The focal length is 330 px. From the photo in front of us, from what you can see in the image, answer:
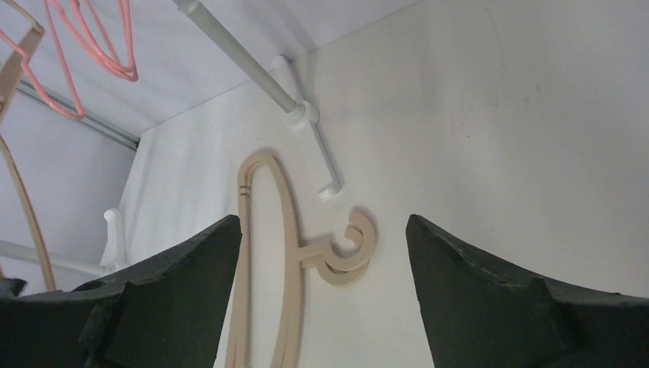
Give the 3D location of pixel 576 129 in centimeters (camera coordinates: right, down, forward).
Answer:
(27.6, -6.1, 36.1)

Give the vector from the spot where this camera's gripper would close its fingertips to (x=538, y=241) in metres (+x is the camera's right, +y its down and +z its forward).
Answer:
(0.218, 0.041, 0.187)

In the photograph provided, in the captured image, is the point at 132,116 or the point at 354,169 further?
the point at 132,116

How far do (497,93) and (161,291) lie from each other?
1.505 feet

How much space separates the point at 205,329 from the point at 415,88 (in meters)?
0.470

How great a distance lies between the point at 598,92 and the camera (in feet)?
1.196

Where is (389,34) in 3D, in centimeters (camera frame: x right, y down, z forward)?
(10.8, -26.2, 57.4)

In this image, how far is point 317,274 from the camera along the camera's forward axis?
1.481ft

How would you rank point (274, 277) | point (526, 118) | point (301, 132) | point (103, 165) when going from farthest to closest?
point (103, 165), point (301, 132), point (274, 277), point (526, 118)

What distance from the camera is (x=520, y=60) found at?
0.428 metres

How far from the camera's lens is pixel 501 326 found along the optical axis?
0.228 feet

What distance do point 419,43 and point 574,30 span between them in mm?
204

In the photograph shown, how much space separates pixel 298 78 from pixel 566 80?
1.453 ft

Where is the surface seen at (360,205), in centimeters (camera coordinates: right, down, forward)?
(4.7, 2.9, 46.2)

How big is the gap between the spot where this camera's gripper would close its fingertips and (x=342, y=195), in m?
0.336

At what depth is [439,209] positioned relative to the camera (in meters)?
0.402

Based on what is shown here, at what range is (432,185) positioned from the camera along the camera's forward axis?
1.380 ft

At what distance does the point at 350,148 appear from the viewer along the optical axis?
1.688 ft

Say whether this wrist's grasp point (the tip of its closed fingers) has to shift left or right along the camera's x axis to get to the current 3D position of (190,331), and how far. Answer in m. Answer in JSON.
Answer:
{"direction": "left", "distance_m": 0.037}

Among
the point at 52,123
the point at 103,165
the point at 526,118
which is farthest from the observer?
the point at 103,165

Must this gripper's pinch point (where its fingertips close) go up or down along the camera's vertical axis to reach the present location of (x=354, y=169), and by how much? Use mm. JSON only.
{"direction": "up", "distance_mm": 39}

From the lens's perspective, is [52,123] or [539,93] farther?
[52,123]

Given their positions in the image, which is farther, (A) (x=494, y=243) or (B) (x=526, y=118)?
(B) (x=526, y=118)

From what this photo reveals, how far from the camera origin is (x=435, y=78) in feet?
1.590

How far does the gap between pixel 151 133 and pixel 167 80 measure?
202 millimetres

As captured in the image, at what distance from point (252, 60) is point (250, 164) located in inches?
7.79

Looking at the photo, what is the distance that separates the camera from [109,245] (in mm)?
736
